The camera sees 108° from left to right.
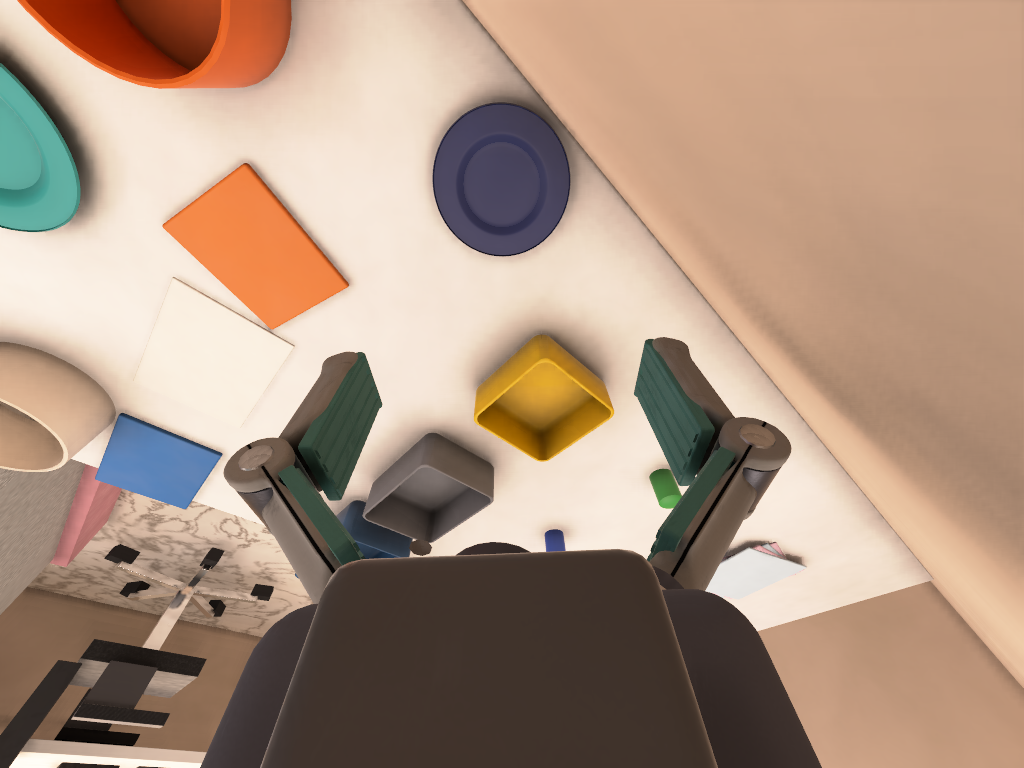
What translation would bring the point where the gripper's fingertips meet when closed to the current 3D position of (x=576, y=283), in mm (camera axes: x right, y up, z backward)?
(51, 72, -146)

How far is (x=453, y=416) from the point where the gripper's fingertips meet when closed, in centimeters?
23.9

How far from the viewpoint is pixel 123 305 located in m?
0.285

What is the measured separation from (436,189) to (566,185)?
3.21 inches

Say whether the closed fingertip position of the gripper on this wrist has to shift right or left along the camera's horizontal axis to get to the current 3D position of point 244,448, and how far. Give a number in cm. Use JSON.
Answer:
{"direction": "left", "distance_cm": 6.5}

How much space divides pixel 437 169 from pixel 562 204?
0.080m

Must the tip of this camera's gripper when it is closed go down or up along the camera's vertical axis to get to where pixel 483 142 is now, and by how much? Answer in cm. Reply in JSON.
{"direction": "up", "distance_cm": 13.8}

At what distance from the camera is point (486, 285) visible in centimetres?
28.1

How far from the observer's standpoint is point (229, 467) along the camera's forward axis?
89mm

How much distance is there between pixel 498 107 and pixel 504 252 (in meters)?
0.081

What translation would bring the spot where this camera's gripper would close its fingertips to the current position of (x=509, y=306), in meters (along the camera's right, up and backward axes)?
(0.000, 0.057, -0.156)

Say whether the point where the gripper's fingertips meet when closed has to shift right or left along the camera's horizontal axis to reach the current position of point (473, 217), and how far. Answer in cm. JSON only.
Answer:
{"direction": "left", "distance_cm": 2.3}

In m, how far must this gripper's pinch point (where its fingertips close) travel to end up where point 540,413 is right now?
0.230

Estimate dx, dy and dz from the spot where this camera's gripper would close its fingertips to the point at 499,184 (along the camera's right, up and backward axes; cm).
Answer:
(-0.6, 12.1, -9.8)

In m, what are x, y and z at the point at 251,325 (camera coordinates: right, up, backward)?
(-0.207, 0.047, -0.296)

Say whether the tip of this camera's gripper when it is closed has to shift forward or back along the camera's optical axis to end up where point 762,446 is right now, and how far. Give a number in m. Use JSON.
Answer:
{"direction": "back", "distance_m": 0.049}

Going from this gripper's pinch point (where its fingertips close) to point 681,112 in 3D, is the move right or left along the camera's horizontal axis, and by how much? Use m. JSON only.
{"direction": "right", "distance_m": 0.021}

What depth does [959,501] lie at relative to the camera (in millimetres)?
64

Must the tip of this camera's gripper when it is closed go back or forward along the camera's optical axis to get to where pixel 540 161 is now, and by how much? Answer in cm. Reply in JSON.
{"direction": "forward", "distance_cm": 8.9}

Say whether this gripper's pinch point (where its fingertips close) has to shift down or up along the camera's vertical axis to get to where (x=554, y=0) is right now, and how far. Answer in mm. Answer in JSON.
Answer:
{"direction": "up", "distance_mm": 49}
